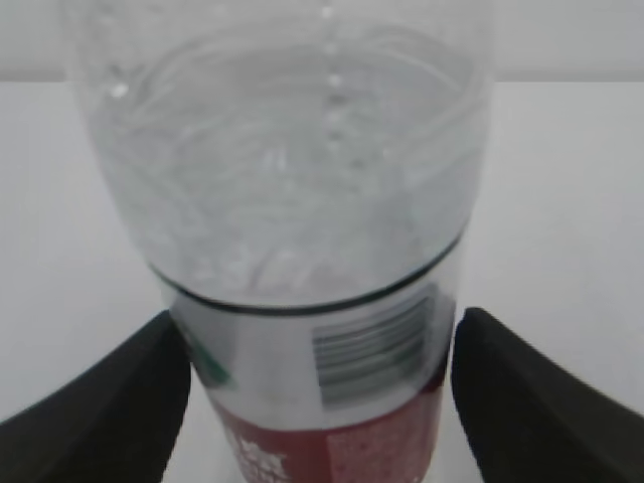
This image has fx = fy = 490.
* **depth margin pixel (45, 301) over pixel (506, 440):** 0.146 m
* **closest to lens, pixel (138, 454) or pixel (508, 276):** Pixel (138, 454)
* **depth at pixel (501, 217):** 0.256 m
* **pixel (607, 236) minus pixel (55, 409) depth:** 0.164 m
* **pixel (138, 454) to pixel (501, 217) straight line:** 0.213 m
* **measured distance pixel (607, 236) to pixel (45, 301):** 0.272 m
